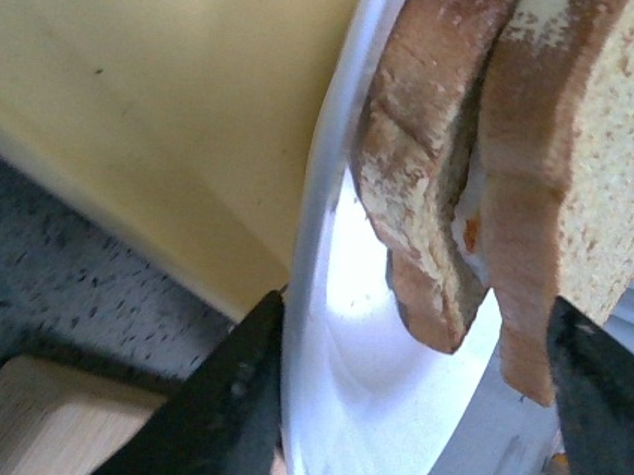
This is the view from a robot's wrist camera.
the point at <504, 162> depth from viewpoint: 4.0 in
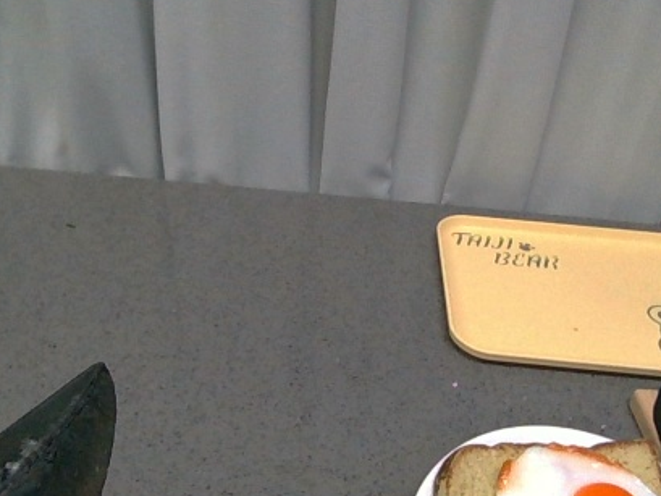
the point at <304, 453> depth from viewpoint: 17.2 in
